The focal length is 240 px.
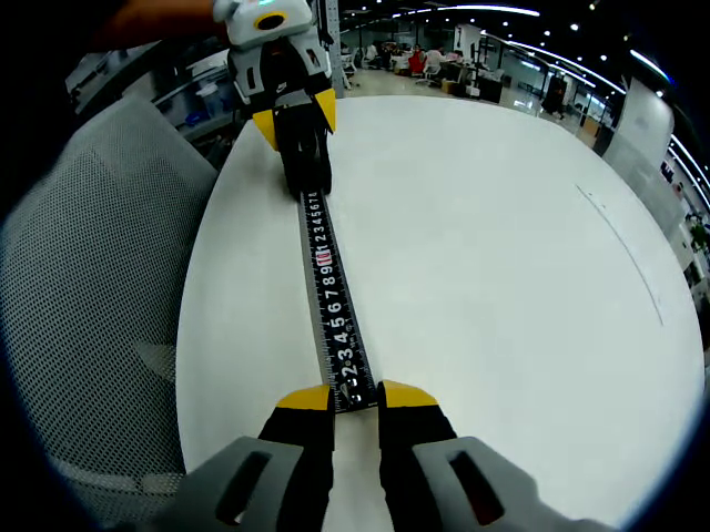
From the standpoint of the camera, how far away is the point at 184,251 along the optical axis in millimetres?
218

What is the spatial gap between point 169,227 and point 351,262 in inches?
8.66

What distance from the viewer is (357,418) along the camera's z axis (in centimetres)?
11.4

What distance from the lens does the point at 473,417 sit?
0.109 meters

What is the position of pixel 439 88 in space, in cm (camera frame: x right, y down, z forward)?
(154.2, -354.0, 318.7)

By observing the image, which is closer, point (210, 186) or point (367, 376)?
point (367, 376)

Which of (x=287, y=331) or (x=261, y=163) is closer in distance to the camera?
(x=287, y=331)

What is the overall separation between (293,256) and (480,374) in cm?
16.1

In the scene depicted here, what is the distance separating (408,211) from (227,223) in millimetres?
182

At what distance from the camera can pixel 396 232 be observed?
0.627ft

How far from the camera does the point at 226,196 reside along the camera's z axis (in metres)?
0.241

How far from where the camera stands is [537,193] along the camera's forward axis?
0.231 metres

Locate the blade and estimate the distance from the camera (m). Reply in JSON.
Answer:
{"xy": [330, 298], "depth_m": 0.147}

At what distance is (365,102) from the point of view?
431mm

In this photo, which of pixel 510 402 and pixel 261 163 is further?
pixel 261 163

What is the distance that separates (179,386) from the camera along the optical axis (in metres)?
0.121

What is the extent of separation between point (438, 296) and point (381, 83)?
4.681 meters

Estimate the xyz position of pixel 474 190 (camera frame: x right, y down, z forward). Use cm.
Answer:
(12.9, -9.5, 22.7)
